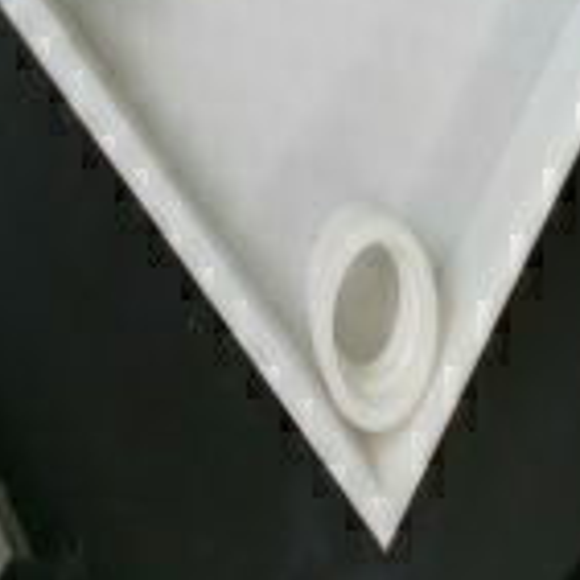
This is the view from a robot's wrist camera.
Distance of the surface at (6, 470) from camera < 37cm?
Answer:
Yep.
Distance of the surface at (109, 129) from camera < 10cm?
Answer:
Nope.
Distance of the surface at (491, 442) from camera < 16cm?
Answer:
Nope.
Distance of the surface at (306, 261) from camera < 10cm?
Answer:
Nope.
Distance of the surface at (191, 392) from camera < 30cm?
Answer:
Yep.
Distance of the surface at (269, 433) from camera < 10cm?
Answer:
Nope.
